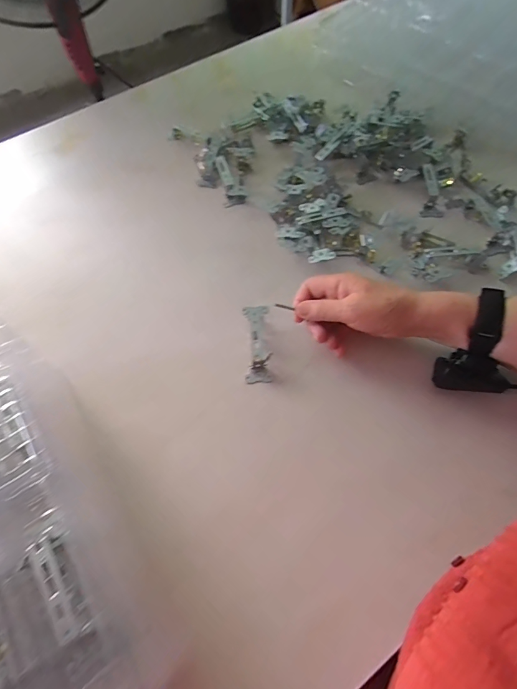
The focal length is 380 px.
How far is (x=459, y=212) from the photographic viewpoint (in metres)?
0.56

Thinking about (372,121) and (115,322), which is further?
(372,121)

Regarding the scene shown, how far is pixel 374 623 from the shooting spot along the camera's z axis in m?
0.38

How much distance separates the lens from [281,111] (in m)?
0.64

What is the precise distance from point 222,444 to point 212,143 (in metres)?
0.49

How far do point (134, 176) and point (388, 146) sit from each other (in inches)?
16.50

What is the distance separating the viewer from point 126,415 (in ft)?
1.48

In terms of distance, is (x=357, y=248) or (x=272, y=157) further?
(x=272, y=157)

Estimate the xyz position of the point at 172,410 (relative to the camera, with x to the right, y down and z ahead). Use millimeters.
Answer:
(-102, 79, 454)

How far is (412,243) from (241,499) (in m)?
0.41

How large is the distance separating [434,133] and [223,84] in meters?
0.41

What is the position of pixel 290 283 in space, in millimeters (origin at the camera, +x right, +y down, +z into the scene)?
(43, -81, 504)

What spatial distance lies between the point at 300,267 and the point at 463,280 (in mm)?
234

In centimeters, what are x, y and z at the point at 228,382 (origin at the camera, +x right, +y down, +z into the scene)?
(-3.6, 4.5, 45.7)

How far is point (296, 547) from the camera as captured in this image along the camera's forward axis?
418 mm

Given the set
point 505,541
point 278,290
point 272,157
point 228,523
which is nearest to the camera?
point 505,541

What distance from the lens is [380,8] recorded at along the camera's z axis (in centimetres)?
68.8

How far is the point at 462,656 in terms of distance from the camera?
222 mm

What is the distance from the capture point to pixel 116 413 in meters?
0.45

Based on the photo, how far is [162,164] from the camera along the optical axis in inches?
25.55

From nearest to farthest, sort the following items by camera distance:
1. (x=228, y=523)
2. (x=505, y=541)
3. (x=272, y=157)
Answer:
(x=505, y=541), (x=228, y=523), (x=272, y=157)

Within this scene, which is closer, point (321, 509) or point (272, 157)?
point (321, 509)

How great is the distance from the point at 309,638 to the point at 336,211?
1.687 ft
